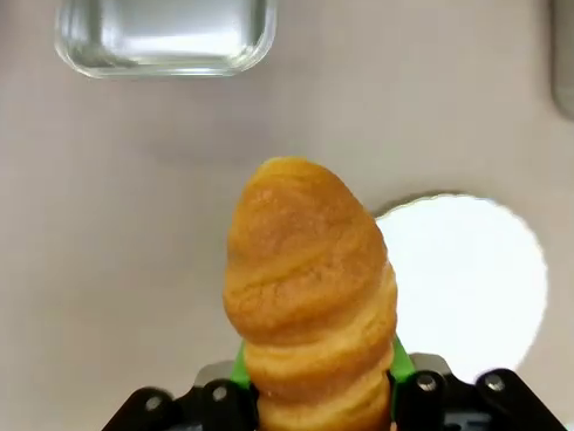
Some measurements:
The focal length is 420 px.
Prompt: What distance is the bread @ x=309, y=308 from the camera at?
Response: Estimated at 0.097 meters.

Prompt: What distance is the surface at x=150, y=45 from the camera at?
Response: Estimated at 0.265 meters.

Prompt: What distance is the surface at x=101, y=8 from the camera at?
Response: Estimated at 0.251 meters.

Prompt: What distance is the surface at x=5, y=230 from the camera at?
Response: Estimated at 0.287 meters.

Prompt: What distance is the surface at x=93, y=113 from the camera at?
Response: Estimated at 0.274 meters.

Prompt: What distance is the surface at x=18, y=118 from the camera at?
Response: Estimated at 0.267 meters.

